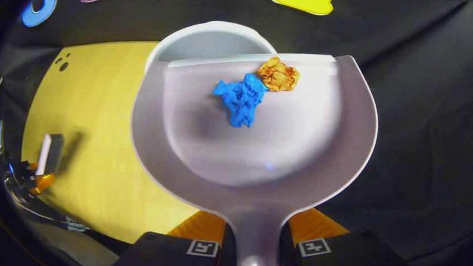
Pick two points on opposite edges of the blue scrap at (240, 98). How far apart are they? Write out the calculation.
Physical span ≈ 4.3 cm
Edges: (216, 87), (256, 106)
Span in the image = √((256 − 216)² + (106 − 87)²) = 44 px
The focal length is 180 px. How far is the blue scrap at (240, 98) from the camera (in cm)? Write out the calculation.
Depth = focal length × physical span ÷ span in the image = 180 × 4.3 ÷ 44 = 17.6 cm
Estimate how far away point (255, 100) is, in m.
0.164
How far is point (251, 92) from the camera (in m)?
0.164
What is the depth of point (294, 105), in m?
0.168
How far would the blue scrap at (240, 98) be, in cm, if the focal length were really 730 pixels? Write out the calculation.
Depth = focal length × physical span ÷ span in the image = 730 × 4.3 ÷ 44 = 71.3 cm
